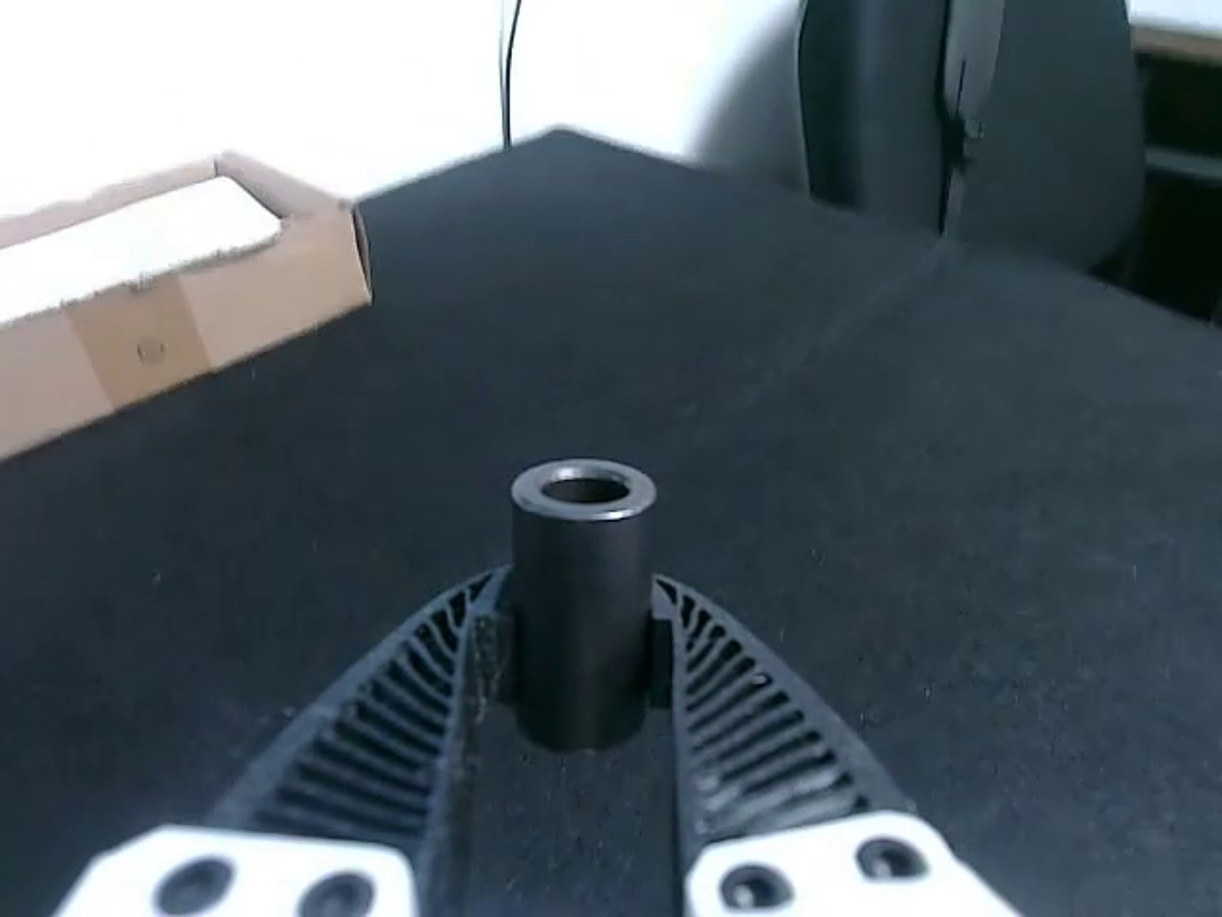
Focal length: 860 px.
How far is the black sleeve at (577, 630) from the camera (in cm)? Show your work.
Actual size ≈ 4.2 cm
Edge pixels: (573, 750), (585, 458)
Apparent size = √((585 - 573)² + (750 - 458)²) = 292 px
Distance from the camera = focal length × actual size / apparent size = 860 × 4.2 / 292 = 12.4 cm
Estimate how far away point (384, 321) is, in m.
0.40
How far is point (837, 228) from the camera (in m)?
0.46
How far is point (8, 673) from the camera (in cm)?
25.1
